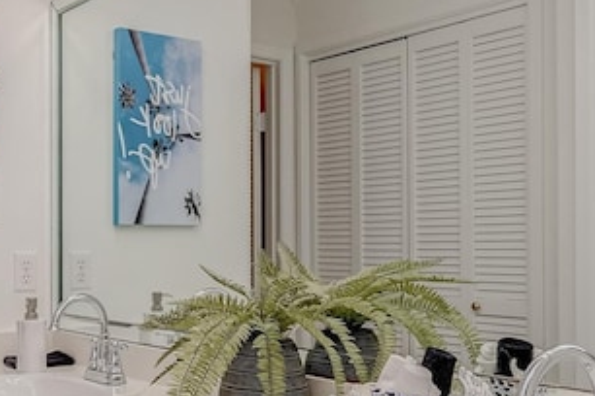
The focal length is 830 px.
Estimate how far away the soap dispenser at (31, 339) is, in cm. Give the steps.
Edge pixels: (31, 296), (31, 373)
Actual size ~ 19.1 cm
Size in the image = 373 - 296 = 77 px
Depth = focal length * actual size / size in the image = 830 * 19.1 / 77 = 205.9 cm
